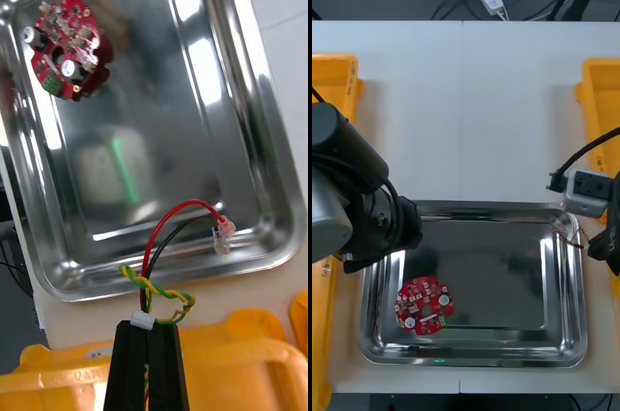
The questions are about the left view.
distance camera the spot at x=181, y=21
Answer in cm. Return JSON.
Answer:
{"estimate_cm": 23.6}
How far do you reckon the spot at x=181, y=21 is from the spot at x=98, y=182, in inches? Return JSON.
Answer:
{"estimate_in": 6.9}
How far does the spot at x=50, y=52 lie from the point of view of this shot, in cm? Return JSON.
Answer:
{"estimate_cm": 26.2}
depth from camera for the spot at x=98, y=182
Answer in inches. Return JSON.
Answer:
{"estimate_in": 10.6}
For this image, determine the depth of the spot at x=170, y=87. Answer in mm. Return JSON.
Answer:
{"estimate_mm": 243}
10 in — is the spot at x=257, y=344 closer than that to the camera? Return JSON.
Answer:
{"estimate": true}
